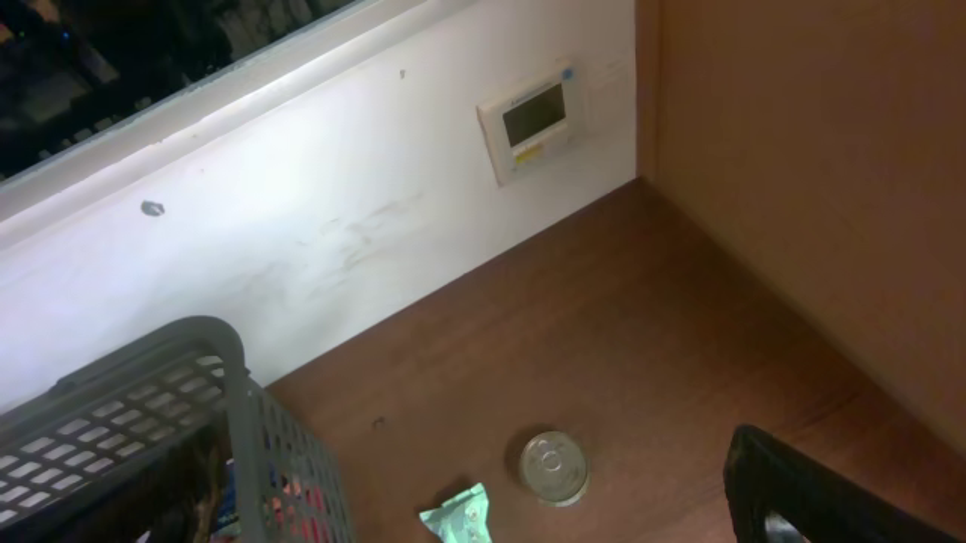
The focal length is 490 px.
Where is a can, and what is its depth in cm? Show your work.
Position in the image: (551, 463)
Edges: (529, 443), (581, 495)
Apparent size = √((581 − 529)² + (495 − 443)²) = 74 px
Actual size ≈ 7.6 cm
Depth = focal length × actual size ÷ apparent size = 490 × 7.6 ÷ 74 = 50.3 cm
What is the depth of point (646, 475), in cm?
53.6
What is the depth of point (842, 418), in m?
0.522
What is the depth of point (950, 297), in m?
0.409
